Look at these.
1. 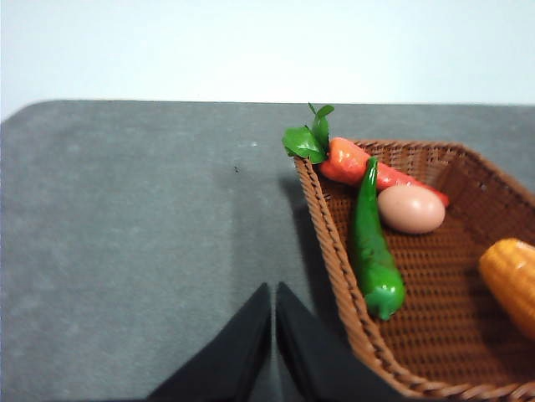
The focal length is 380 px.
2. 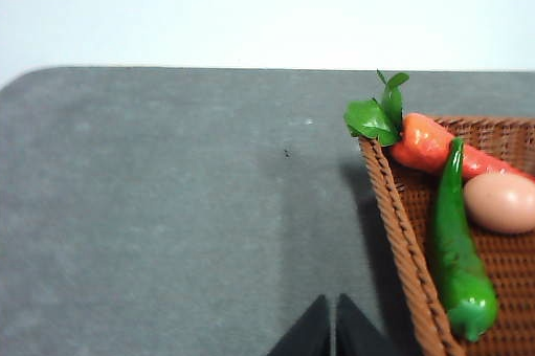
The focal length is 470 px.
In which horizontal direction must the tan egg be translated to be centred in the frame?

left

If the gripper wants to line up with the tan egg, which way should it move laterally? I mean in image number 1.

right

